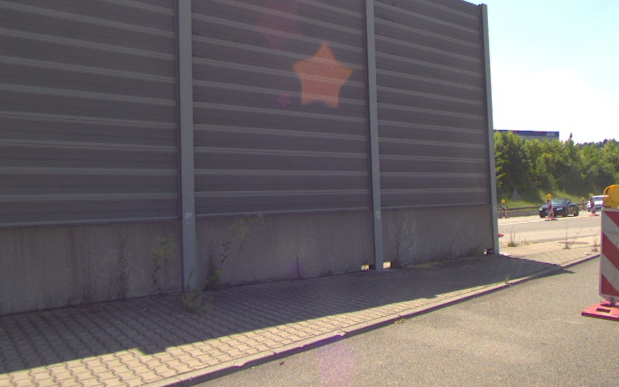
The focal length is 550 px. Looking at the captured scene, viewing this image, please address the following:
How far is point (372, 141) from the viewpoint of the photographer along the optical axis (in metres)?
10.6

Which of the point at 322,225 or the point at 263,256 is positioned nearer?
the point at 263,256

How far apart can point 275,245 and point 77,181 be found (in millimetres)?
3276

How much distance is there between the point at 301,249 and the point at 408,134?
3.63 metres

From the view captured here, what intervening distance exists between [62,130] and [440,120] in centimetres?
790

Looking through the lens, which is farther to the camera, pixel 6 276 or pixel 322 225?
pixel 322 225

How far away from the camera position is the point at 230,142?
28.2 ft

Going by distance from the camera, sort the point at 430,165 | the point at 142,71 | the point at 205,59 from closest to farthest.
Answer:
the point at 142,71
the point at 205,59
the point at 430,165

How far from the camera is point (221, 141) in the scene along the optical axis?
8487 millimetres

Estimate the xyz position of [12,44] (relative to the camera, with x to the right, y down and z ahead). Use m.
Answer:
(-3.67, -1.77, 6.59)

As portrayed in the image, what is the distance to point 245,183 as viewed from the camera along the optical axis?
8722 mm

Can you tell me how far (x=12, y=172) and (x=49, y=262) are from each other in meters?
1.16

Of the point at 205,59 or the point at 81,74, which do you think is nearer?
the point at 81,74

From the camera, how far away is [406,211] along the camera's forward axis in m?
11.1

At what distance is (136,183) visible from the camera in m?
7.57

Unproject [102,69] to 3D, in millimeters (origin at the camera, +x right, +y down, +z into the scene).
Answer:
(-2813, -1621, 7311)

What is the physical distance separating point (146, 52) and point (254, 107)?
1965 mm

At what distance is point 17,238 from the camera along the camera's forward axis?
6.54 m

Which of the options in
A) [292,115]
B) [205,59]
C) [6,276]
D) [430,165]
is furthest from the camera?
[430,165]

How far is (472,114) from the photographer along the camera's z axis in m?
12.8

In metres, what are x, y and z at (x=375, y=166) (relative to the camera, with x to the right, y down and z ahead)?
(1.27, -0.50, 10.59)

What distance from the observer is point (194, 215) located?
8.06 meters

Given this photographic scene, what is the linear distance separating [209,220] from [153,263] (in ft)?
3.54
